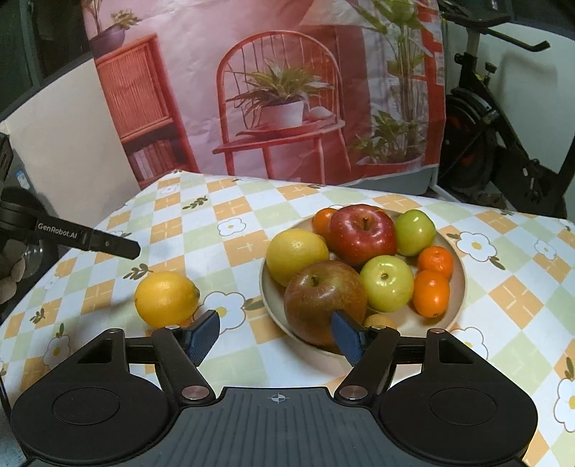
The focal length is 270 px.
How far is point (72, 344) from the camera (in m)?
0.25
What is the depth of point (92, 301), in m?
0.30
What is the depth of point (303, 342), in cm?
19.0
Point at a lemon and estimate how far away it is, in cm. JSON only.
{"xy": [294, 255], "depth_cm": 23.0}
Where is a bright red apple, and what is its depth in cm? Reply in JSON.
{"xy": [363, 230], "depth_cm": 23.2}
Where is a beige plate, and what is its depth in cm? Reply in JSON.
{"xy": [451, 309], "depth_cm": 19.1}
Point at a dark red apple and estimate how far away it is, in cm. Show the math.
Position in the image: (323, 298)
Opposite edges: (297, 335), (353, 269)
Size in pixels = √((353 - 297)² + (335 - 269)²) = 87 px
Real size ≈ 6.2 cm
Depth = focal length × real size / size in pixels = 270 × 6.2 / 87 = 19.2 cm
